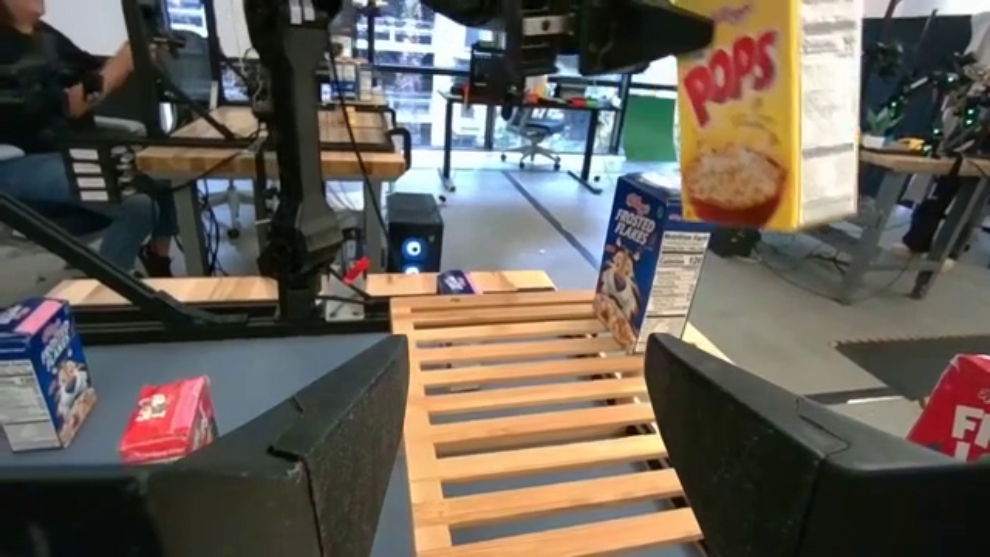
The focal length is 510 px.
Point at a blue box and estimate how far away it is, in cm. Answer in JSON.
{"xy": [650, 279], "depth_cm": 35.9}
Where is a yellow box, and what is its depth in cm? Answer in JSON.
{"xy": [766, 101], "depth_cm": 22.2}
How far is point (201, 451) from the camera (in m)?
0.061
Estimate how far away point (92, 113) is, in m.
1.606
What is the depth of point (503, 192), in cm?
419.4
